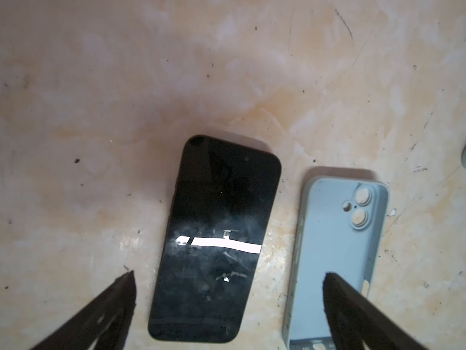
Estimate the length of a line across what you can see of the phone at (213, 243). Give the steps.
Real span ≈ 7.3 cm
Opposite edges: (165, 233), (259, 254)
Span in the image = √((259 − 165)² + (254 − 233)²) = 96 px
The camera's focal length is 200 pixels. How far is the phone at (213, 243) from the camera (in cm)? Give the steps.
Depth = focal length × real span ÷ span in the image = 200 × 7.3 ÷ 96 = 15.2 cm
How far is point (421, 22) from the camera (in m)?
0.160
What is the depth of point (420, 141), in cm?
17.7
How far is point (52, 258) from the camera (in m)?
0.131
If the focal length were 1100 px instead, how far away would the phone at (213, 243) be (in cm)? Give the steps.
Depth = focal length × real span ÷ span in the image = 1100 × 7.3 ÷ 96 = 83.6 cm
